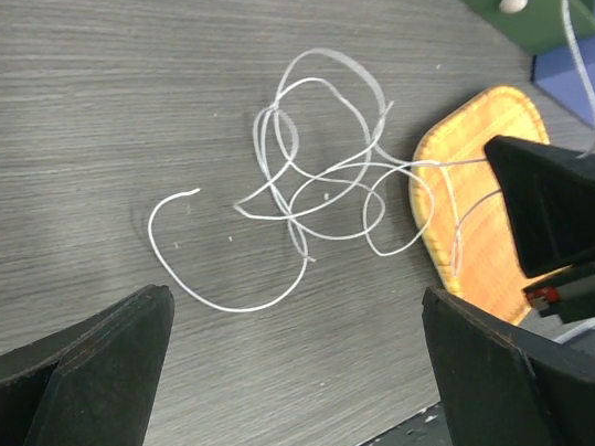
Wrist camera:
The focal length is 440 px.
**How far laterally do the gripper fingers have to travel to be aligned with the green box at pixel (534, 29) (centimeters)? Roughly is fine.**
23 centimeters to the right

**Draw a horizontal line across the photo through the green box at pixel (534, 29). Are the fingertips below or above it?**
below

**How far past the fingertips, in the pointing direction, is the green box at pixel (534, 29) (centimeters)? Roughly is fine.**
about 34 centimeters

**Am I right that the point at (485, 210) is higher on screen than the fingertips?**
yes

